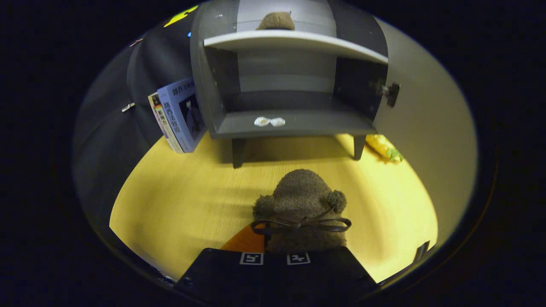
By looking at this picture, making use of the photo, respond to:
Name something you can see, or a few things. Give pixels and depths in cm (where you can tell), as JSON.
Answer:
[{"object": "yellow wooden table", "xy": [179, 200], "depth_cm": 26.5}, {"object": "fuzzy brown shoe", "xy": [300, 205]}, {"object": "yellow toy", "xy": [384, 147], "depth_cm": 31.2}, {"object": "shoe cabinet", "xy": [294, 123], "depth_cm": 25.1}, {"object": "small white packet", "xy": [266, 121], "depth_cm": 25.9}]

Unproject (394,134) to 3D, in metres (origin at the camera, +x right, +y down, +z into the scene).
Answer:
(0.223, -0.053, 0.189)

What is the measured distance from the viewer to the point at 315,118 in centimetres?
27.1

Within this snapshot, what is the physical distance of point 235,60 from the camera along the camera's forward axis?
328mm

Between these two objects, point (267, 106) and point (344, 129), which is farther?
point (267, 106)

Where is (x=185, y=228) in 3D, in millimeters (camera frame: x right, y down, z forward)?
(-192, 170, 214)

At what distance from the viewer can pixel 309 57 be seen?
14.09 inches

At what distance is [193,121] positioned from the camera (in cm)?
38.7

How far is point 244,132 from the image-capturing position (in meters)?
0.233

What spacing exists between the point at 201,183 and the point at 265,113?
0.797 feet

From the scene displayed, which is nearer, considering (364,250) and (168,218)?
(364,250)

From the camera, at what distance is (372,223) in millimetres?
206

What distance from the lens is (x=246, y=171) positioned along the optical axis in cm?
32.9

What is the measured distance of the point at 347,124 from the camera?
257mm

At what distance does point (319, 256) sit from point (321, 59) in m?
0.583

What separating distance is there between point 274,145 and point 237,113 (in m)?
0.148

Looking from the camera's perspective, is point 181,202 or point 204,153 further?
point 204,153

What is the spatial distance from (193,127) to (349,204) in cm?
50.1
